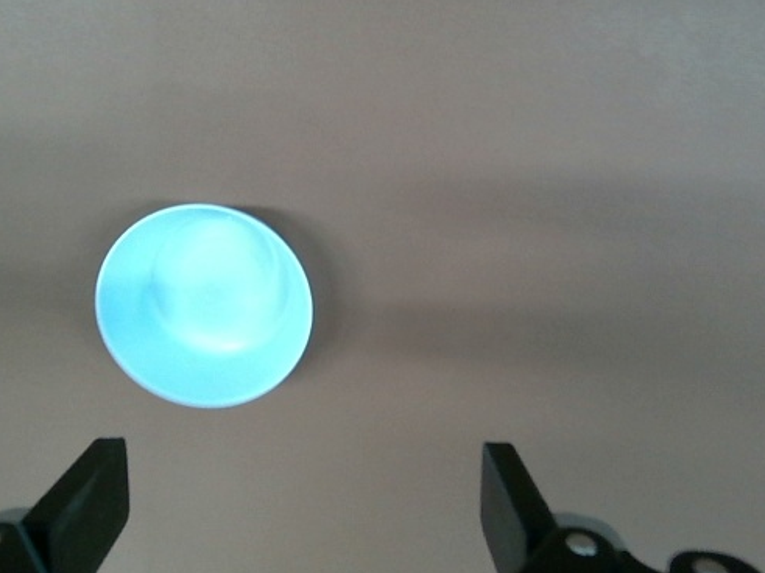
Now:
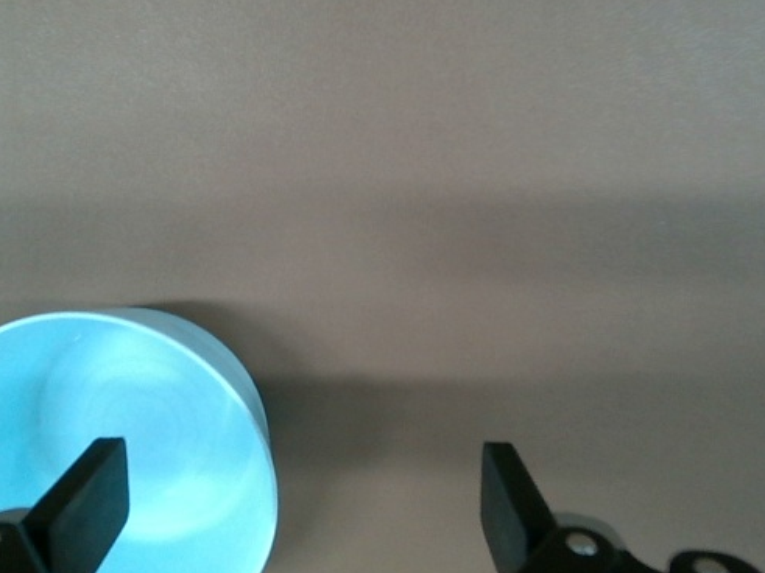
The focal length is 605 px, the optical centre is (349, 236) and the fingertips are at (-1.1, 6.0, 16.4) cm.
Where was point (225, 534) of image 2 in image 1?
[270, 348]
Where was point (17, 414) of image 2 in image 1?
[144, 270]
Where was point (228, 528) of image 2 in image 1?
[269, 346]
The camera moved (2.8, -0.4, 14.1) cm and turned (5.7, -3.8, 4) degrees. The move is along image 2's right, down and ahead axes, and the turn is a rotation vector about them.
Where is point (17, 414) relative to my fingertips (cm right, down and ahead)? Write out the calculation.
Match in image 1: (144, 270)
Lens distortion: small
Corrected for the turn = (144, 270) rotated by (-5.7, 3.8, -4) degrees = (191, 342)
Parallax in x = 191 - 17 = 174 px
Pixels from centre = 191 - 349 = -158 px
Depth = (focal length * move right - pixels from centre * move ahead) / parallax = (605 * 2.8 - (-158) * 14.1) / 174 = (1694 - (-2227.8)) / 174 = 3921.8 / 174 = 22.5 cm
Right of the camera ~ -12.5 cm
Down from the camera ~ 6.7 cm
Offset = (right, down, depth) - fingertips = (-12.5, 6.7, 22.5) - (-1.1, 6.0, 16.4) = (-11.4, 0.7, 6.1) cm
Is that point where the fingertips would close? no
